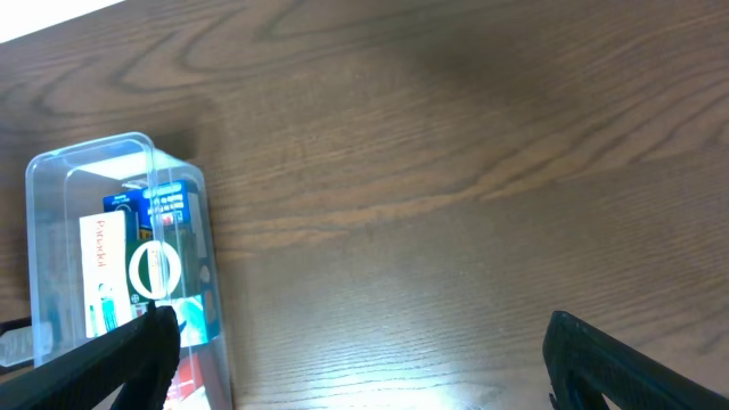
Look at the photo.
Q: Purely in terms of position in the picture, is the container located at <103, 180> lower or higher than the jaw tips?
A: The container located at <103, 180> is higher in the picture.
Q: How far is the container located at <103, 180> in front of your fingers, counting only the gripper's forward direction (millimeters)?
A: Around 304mm forward.
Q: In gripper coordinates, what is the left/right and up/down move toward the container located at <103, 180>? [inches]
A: Move the gripper 11.3in to the left and 2.9in down.
